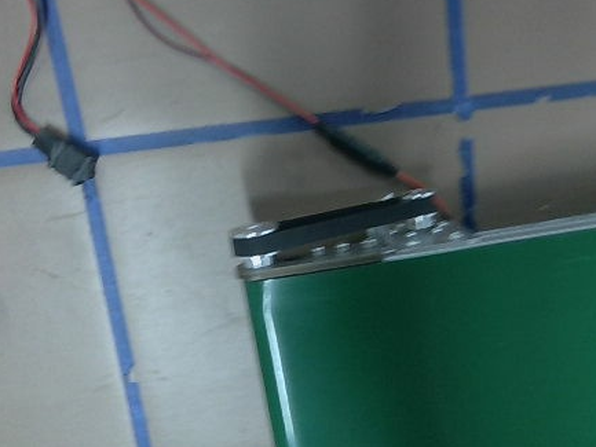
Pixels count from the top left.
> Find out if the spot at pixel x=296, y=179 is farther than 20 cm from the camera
Yes
